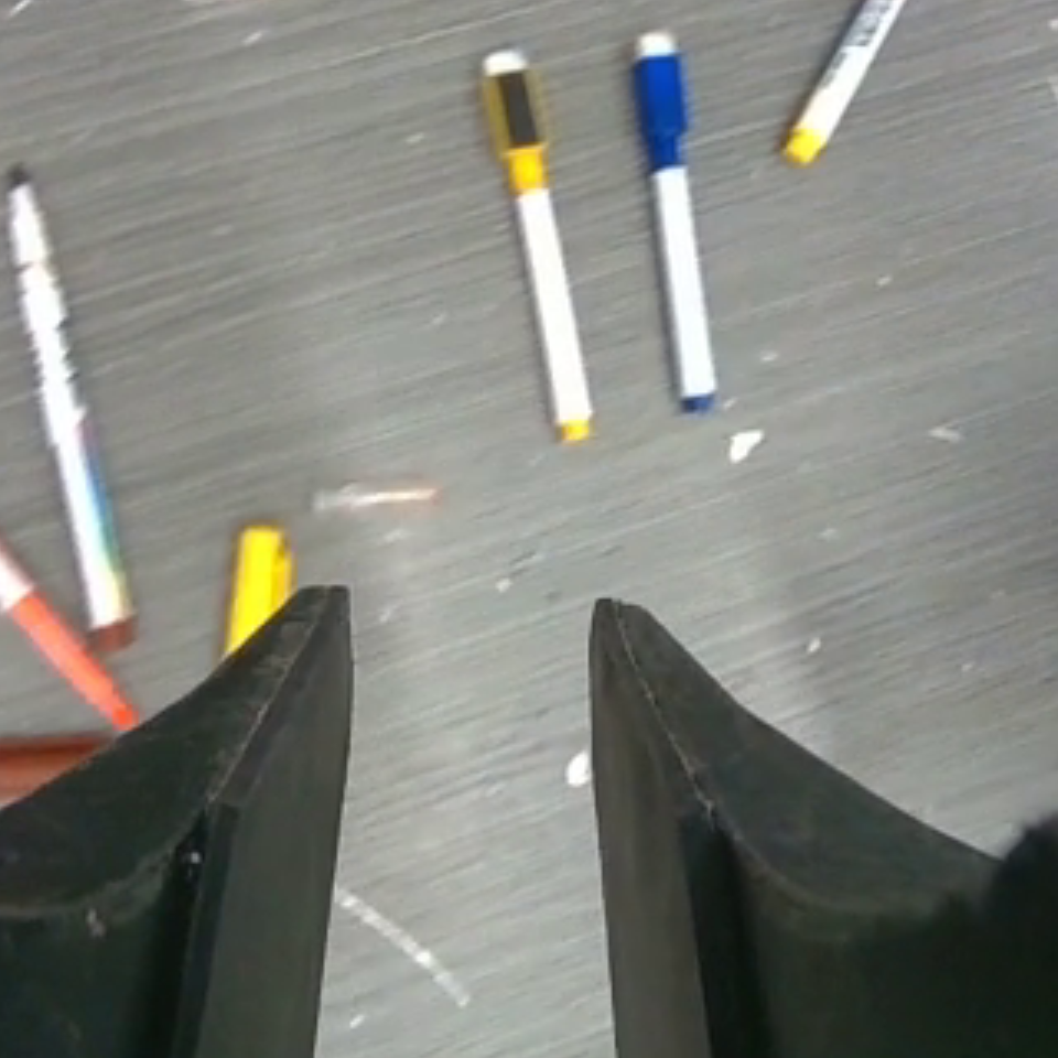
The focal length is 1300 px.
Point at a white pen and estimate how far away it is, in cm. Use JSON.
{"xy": [110, 616], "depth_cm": 34.5}
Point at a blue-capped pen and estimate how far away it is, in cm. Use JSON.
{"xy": [662, 100], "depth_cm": 37.3}
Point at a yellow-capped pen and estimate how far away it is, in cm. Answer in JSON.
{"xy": [507, 84], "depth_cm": 36.8}
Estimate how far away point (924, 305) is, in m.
0.396
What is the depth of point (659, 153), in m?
0.377
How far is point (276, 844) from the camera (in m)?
0.097
